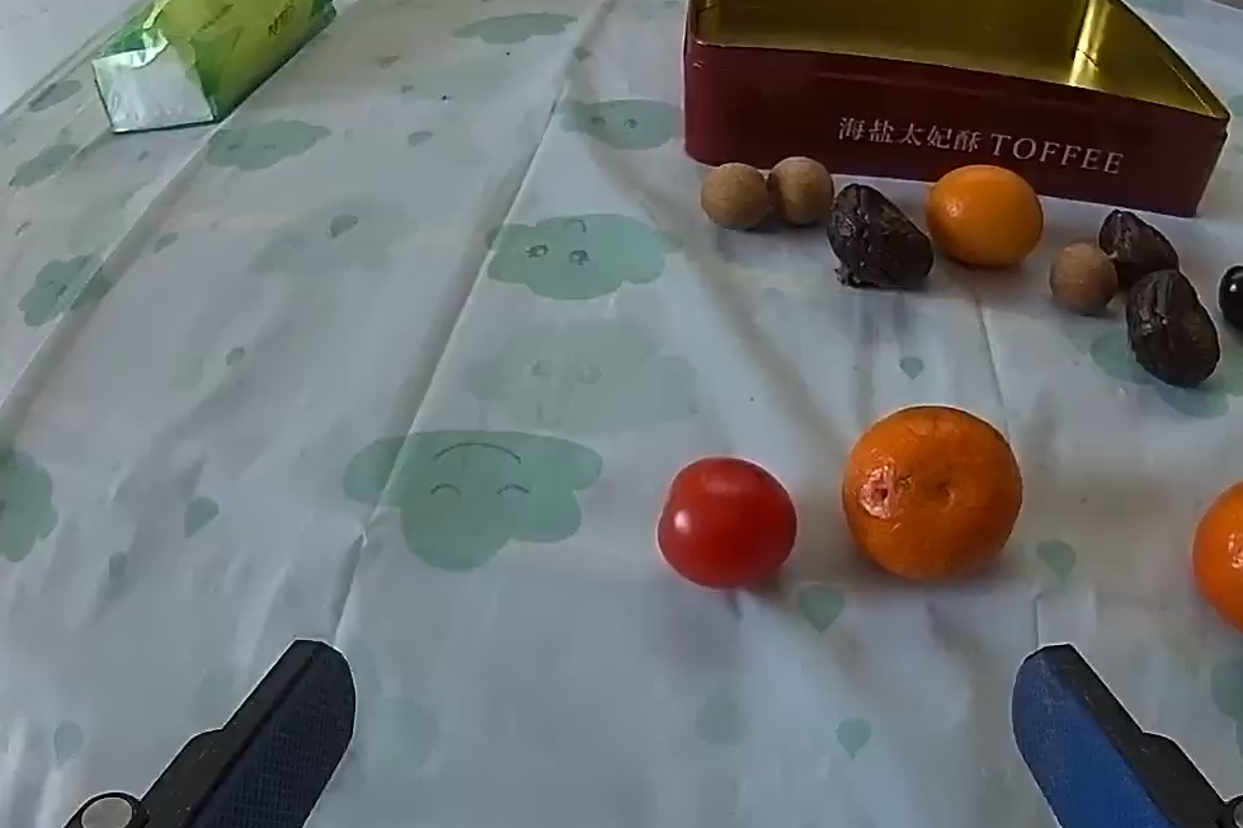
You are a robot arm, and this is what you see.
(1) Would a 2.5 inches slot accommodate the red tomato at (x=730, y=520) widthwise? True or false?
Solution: true
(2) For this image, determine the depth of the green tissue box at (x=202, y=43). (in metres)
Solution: 0.316 metres
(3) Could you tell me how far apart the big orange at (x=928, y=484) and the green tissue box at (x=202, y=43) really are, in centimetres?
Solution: 40.0 centimetres
